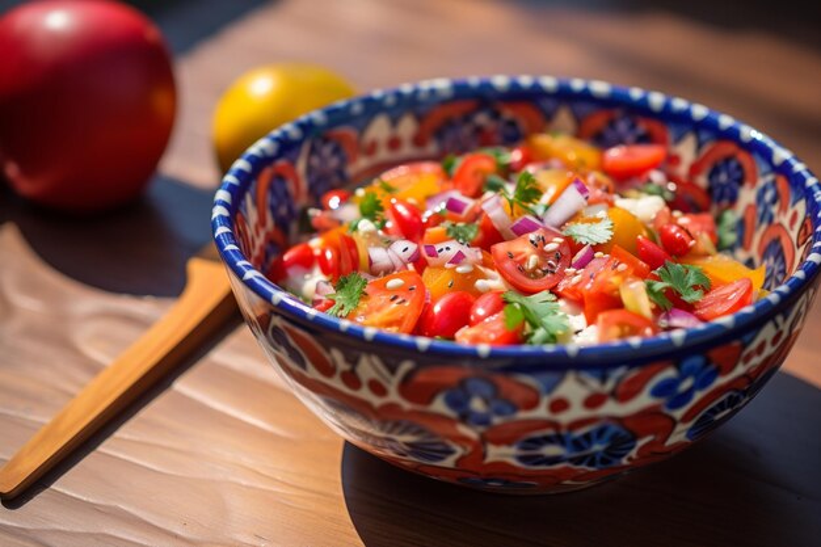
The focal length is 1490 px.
how long is the chopped vegetable salad actually, not in the image -> 16.3cm
how long is the diced tomato @ column 727, row 270 actually, not in the image -> 2.8cm
Not the length, the width: how wide is the parsley sprig @ column 535, row 316? -> 2.2cm
Looking at this photo, is the chopped vegetable salad or the lemon farther from where the picture was taken? -> the lemon
Please tell me the depth of the crumbled white cheese @ column 641, row 206 as seen from the camera. -> 52.0cm
what depth is the diced tomato @ column 727, row 270 at -> 49.8cm
